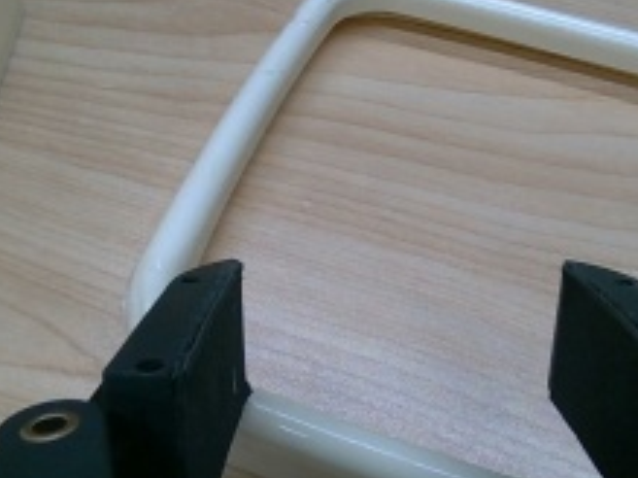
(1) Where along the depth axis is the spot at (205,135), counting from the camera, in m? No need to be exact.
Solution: ~0.17 m
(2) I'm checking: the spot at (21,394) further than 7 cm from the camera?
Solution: yes
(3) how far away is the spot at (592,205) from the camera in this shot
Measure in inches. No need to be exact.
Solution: ~7 in
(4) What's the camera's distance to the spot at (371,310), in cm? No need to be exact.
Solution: ~14 cm
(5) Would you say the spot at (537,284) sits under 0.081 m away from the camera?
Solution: no
